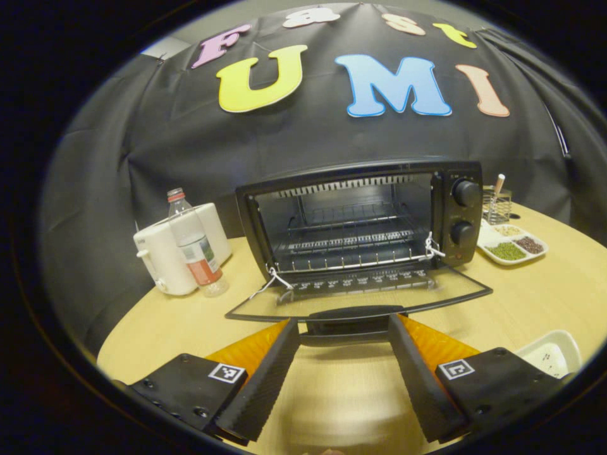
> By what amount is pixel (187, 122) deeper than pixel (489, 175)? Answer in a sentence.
The camera's distance to pixel (187, 122) is greater than its distance to pixel (489, 175) by 11.3 centimeters.
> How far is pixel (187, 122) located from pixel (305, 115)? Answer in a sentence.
A straight line from pixel (187, 122) to pixel (305, 115) would be 44.5 centimeters long.
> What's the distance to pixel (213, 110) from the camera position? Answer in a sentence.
The camera depth at pixel (213, 110) is 53.9 centimeters.
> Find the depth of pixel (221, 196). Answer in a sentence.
By my estimate, pixel (221, 196) is 63.3 centimeters from the camera.
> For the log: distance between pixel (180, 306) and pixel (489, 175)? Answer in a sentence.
distance from pixel (180, 306) to pixel (489, 175) is roughly 97.5 centimeters
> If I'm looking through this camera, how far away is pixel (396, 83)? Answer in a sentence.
By my estimate, pixel (396, 83) is 43.3 centimeters from the camera.
